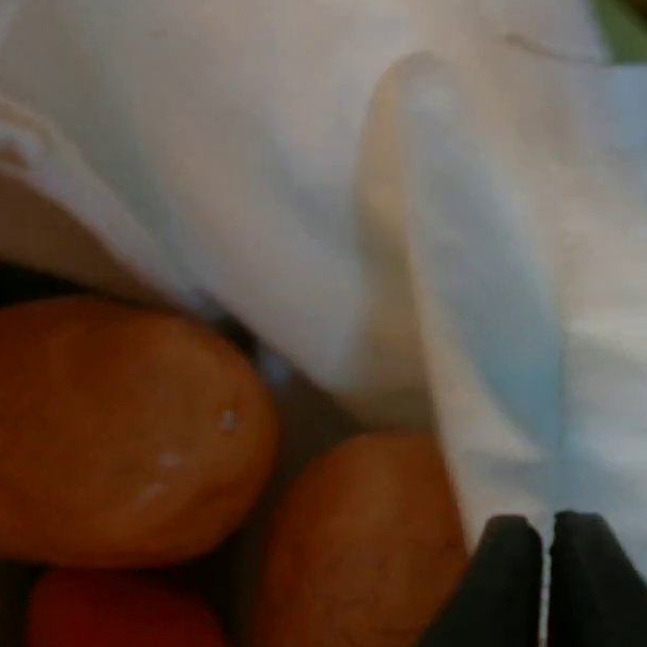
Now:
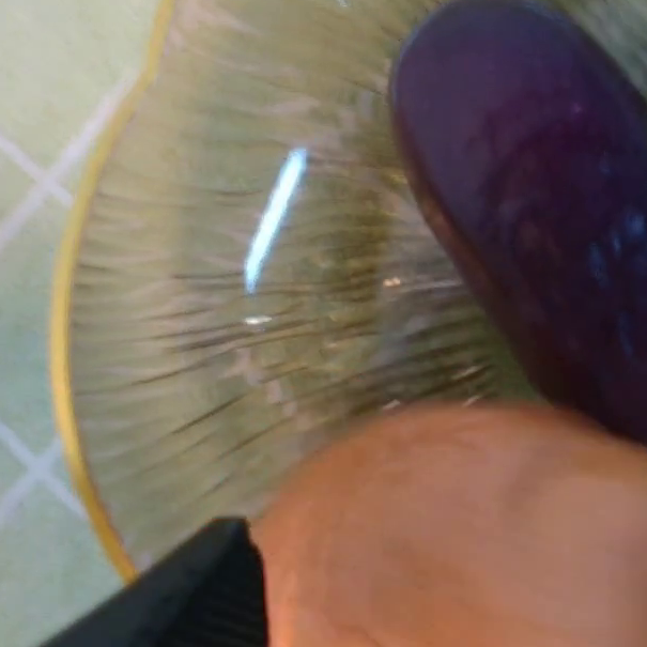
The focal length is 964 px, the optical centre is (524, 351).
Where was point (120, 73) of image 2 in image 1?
out of view
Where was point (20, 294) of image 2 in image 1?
out of view
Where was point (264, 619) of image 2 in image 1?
on the gripper
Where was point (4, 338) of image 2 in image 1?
out of view
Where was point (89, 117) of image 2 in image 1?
out of view
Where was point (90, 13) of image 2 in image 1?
out of view
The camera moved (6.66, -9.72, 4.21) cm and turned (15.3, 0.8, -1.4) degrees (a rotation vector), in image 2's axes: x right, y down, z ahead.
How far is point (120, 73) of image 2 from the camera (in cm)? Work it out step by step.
In image 1: out of view, so can't triangulate
Estimated depth ≈ 21.1 cm
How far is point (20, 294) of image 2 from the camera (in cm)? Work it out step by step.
In image 1: out of view, so can't triangulate
Estimated depth ≈ 21.0 cm
